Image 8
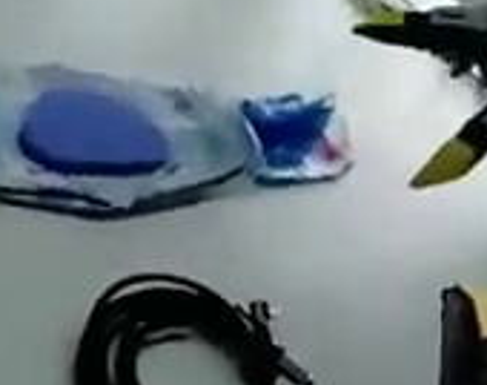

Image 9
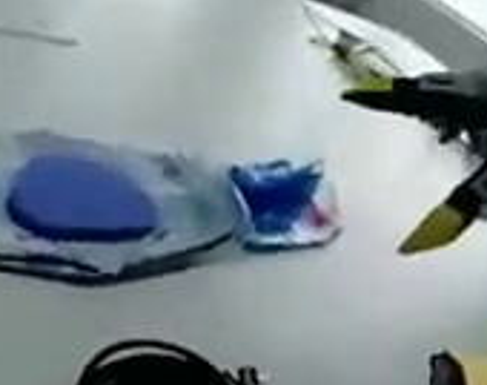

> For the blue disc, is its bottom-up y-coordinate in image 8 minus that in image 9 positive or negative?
positive
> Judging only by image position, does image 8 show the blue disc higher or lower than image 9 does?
higher
